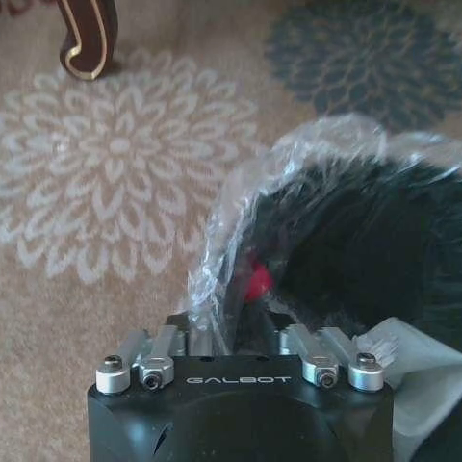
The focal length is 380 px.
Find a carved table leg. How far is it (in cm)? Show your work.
Pixel: (86, 53)
Opposite edges: (65, 39), (115, 39)
Size in the image = 115 − 65 = 50 px
Real size ≈ 8.2 cm
Distance from the camera = focal length × real size / size in the image = 380 × 8.2 / 50 = 62.3 cm
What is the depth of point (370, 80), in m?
0.66
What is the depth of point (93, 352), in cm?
44.1
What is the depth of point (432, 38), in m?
0.72
